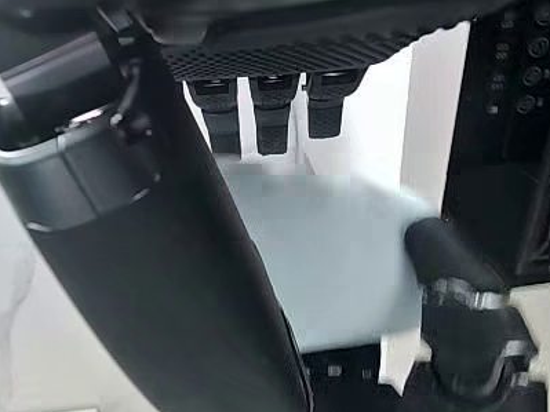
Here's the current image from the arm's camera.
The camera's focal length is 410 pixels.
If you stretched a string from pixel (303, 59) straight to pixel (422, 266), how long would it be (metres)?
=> 0.106m
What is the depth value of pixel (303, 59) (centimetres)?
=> 8.9cm
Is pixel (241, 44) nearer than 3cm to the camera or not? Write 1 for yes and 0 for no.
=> 0
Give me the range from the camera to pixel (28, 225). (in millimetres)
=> 59mm
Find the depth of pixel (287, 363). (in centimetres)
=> 9.1cm
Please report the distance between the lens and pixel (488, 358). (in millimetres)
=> 138mm
